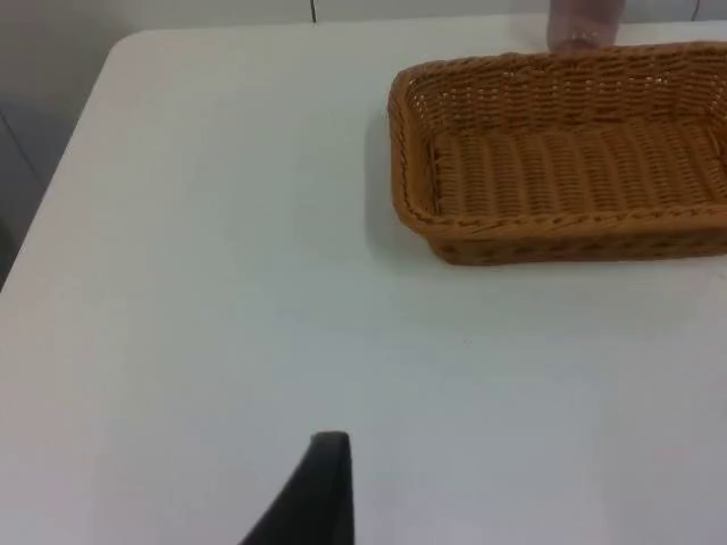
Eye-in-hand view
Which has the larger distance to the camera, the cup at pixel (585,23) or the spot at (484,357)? The cup at pixel (585,23)
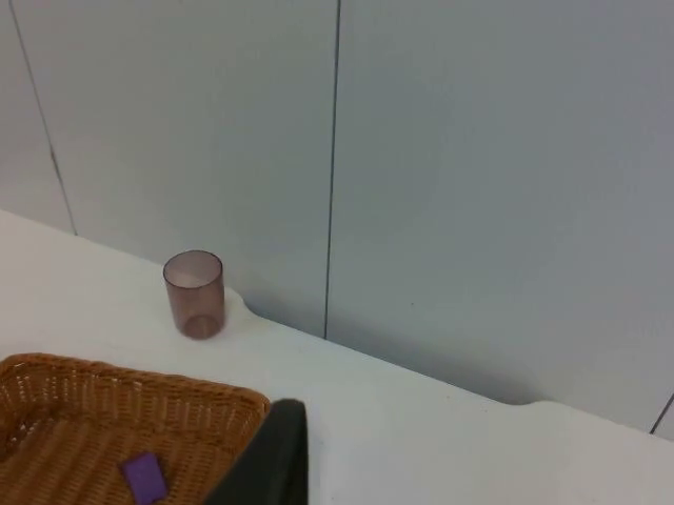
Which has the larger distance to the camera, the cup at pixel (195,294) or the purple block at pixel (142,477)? The cup
